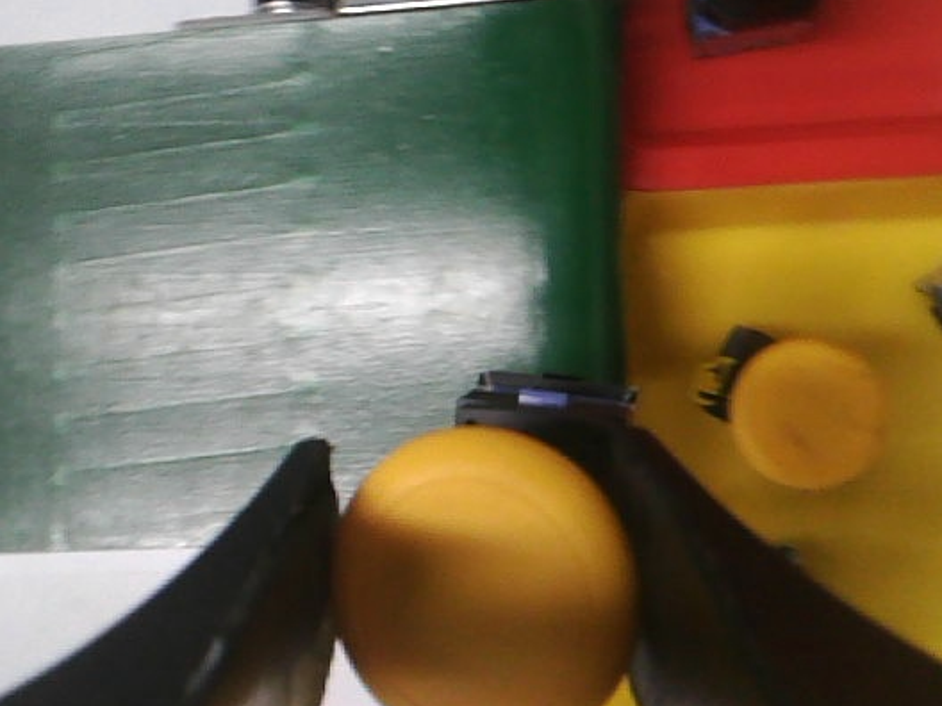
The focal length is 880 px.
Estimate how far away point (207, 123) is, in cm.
25.5
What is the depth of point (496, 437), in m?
0.104
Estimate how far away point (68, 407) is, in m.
0.257
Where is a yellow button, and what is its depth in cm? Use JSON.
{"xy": [484, 580], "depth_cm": 9.5}
